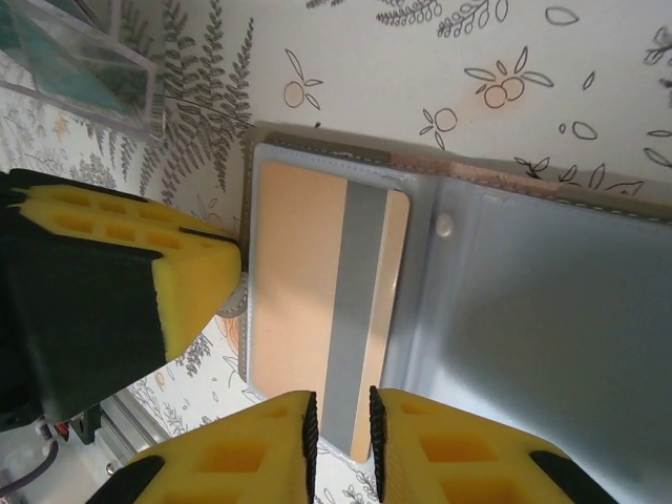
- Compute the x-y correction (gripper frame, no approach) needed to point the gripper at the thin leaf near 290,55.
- The gripper should go 1.6 cm left and 7.3 cm up.
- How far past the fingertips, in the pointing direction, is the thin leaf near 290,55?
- Roughly 7.2 cm ahead of the tips.
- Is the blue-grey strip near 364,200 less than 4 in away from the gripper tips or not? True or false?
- True.
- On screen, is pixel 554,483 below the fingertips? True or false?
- True.
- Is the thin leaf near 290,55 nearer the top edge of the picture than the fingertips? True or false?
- True.
